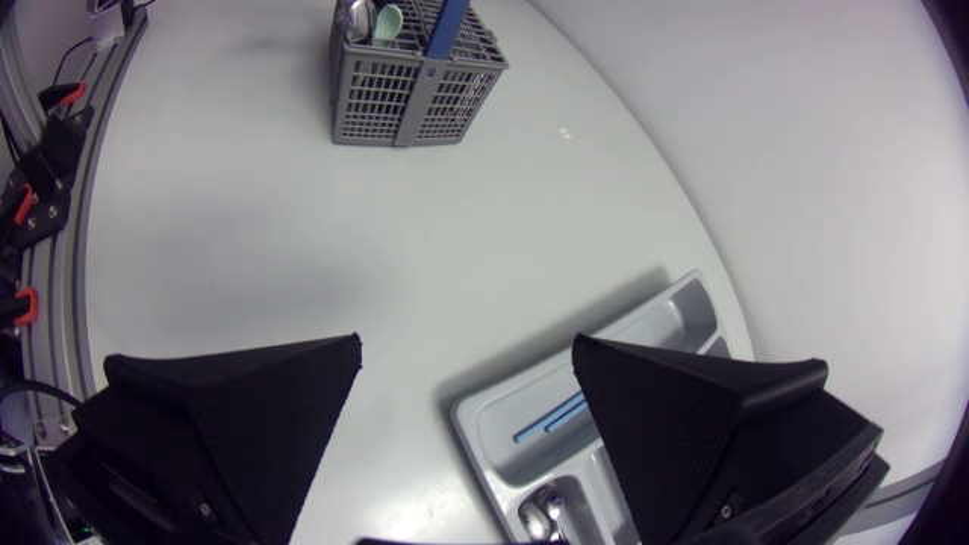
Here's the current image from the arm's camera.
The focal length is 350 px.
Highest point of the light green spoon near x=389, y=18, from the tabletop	144 millimeters
